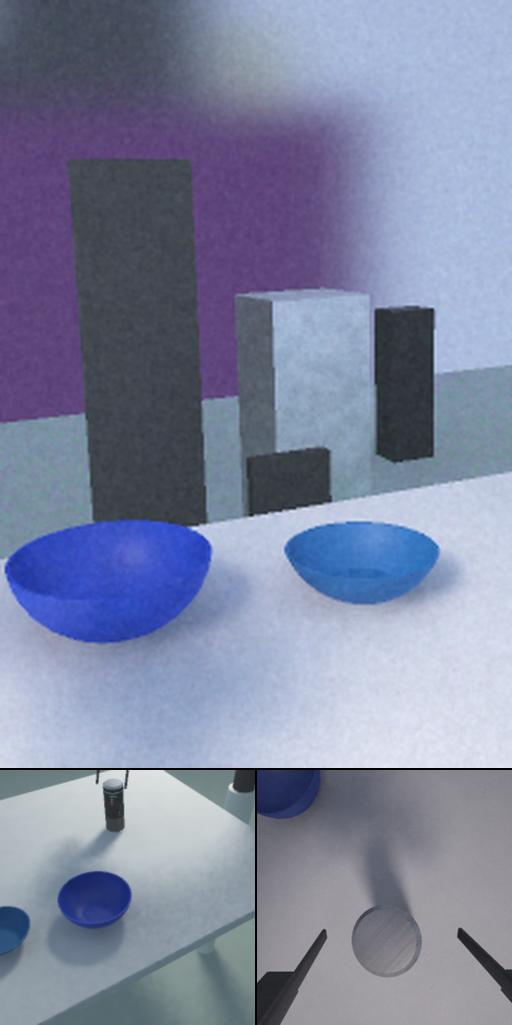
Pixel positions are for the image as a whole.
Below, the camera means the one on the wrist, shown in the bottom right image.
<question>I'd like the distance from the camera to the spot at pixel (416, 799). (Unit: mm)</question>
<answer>270 millimeters</answer>
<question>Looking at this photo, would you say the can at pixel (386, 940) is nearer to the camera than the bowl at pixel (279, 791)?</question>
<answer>yes</answer>
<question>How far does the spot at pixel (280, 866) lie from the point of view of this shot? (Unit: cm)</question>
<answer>29.7 centimeters</answer>
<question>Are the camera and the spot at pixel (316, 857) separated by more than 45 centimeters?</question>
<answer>no</answer>
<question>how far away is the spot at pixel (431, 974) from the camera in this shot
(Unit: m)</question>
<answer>0.231 meters</answer>
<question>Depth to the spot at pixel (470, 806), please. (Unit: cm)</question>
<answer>25.4 centimeters</answer>
